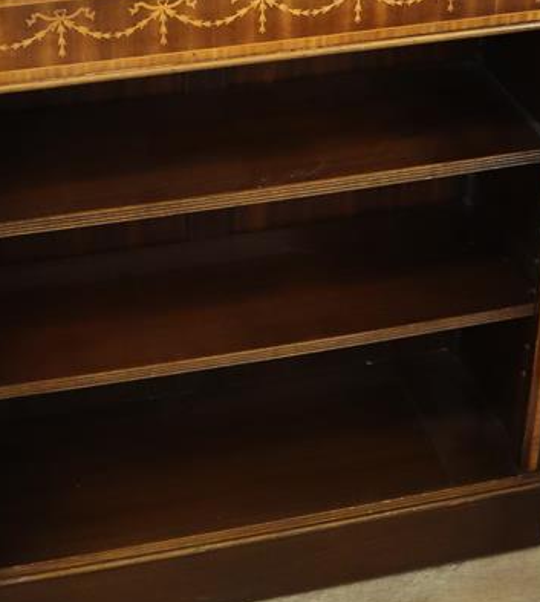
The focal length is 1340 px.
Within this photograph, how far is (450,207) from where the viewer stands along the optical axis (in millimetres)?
2023

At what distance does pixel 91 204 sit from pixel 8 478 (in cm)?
56

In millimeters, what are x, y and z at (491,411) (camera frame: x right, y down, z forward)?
(333, 165, 2037)

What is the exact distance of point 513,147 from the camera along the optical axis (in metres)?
1.68

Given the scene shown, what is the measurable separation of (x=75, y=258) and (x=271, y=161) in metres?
0.40

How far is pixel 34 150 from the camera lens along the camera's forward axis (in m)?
1.68

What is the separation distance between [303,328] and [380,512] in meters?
0.30

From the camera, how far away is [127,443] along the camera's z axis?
2.01 m

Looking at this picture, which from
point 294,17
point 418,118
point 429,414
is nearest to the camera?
point 294,17

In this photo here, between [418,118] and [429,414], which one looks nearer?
[418,118]

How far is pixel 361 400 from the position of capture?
2.09m

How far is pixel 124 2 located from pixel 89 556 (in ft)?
2.54

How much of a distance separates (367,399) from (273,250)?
31cm

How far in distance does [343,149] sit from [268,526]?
54 cm

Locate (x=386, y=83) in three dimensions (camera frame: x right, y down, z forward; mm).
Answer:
(158, -295, 1826)

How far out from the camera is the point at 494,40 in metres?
1.81

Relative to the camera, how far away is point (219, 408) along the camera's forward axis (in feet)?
6.82

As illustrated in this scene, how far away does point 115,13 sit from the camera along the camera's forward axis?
1.41 metres

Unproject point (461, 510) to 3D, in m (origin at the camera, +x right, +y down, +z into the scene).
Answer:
(0.27, 0.29, 1.91)

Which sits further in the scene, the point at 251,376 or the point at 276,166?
the point at 251,376

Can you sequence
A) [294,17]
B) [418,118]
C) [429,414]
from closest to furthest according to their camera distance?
[294,17]
[418,118]
[429,414]

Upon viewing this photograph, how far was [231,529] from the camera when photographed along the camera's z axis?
6.06ft

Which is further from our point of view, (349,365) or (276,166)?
(349,365)
